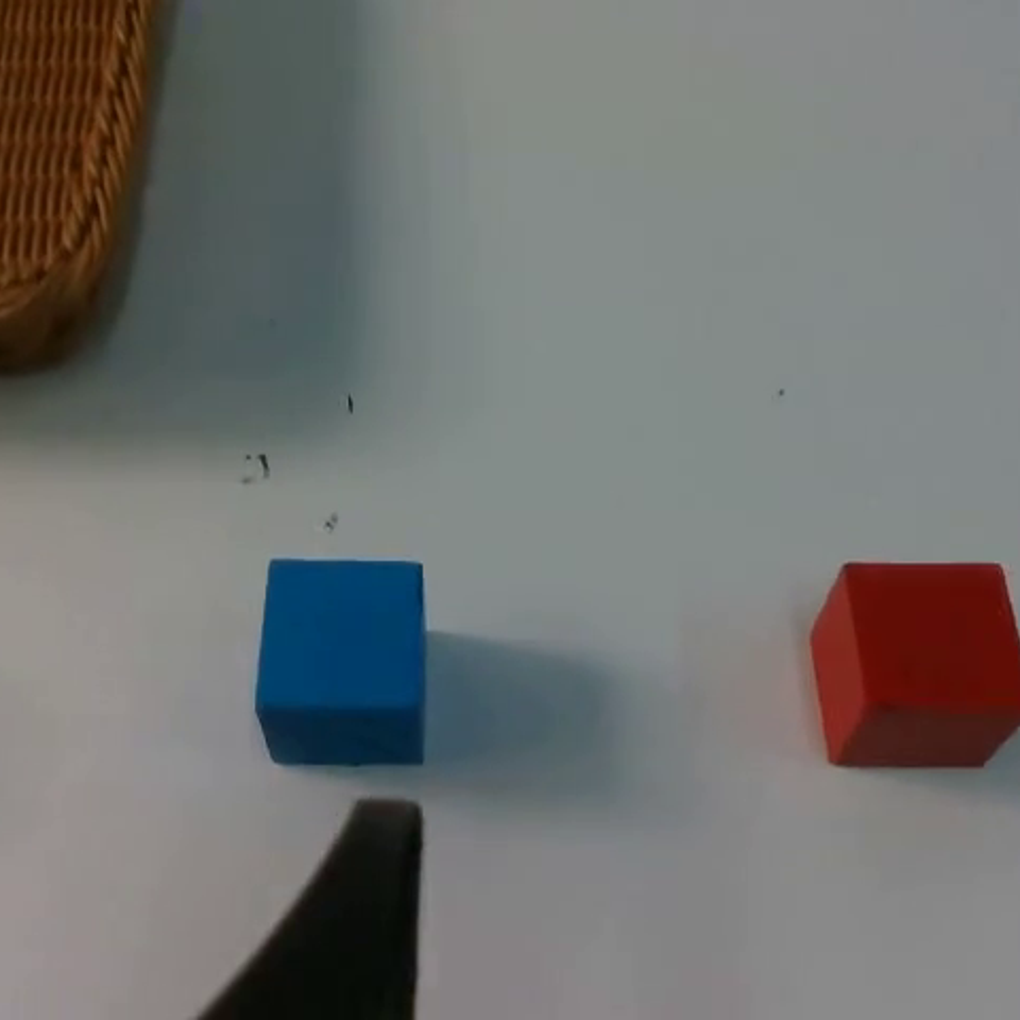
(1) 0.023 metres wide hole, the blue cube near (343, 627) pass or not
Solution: no
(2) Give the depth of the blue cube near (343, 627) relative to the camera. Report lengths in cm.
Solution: 40.0
